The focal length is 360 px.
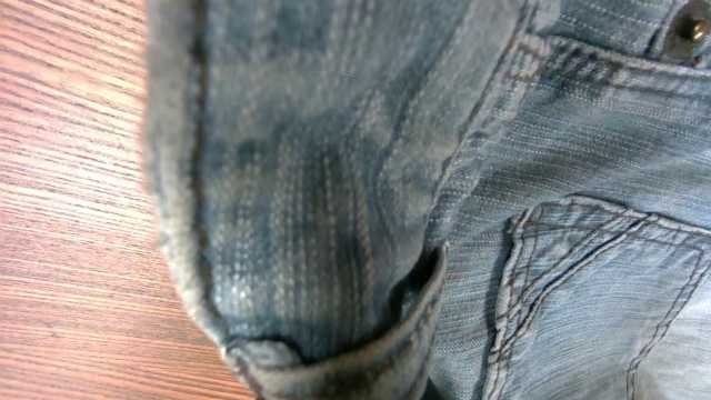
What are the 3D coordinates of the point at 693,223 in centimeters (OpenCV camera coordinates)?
(14.6, 1.0, 15.4)

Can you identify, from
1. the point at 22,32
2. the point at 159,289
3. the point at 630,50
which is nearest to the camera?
the point at 22,32

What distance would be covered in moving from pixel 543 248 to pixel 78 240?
0.18m

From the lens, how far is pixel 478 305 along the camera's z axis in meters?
0.17

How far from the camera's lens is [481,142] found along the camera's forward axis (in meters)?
0.12

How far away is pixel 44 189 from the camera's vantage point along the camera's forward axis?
116 mm

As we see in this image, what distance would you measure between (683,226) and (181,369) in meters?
0.24

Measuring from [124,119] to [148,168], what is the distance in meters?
0.02

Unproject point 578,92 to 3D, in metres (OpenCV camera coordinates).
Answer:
(0.074, -0.036, 0.119)

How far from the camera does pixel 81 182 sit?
0.378 ft

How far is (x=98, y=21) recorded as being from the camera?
0.301 feet

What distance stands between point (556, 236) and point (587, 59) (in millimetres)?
73

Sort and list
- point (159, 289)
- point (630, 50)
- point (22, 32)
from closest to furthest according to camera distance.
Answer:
point (22, 32) → point (630, 50) → point (159, 289)

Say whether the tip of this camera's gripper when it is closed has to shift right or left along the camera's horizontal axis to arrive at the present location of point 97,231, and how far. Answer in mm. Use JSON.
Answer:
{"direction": "left", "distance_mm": 90}

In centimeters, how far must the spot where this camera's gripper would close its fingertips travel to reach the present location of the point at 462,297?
8.4

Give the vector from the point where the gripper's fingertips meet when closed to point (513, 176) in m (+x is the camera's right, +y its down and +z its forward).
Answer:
(0.058, -0.043, 0.035)

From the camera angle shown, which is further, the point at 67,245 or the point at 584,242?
the point at 584,242

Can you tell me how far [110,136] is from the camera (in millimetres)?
108

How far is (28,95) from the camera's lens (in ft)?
0.33

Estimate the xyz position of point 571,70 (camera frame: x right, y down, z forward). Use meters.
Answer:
(0.069, -0.042, 0.114)

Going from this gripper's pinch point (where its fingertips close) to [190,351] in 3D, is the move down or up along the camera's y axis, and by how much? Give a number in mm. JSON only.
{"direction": "down", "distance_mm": 36}

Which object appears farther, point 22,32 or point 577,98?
point 577,98

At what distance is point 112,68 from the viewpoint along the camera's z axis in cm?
9.8

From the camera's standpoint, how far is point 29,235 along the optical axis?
0.12 meters

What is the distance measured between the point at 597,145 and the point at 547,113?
0.096 ft

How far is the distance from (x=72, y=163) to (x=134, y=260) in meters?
0.04

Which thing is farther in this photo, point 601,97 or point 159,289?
point 159,289
